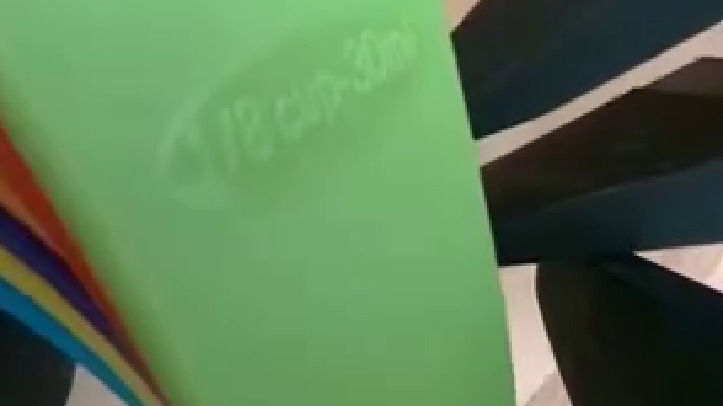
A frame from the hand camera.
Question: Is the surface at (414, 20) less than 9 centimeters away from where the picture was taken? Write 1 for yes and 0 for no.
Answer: 1

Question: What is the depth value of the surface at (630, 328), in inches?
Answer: 3.6

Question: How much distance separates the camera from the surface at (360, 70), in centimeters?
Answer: 6.9

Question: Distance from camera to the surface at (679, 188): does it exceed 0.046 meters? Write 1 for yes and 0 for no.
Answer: 1

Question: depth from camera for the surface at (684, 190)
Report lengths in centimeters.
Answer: 10.8

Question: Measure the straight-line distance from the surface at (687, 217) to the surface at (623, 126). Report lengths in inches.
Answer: 0.8

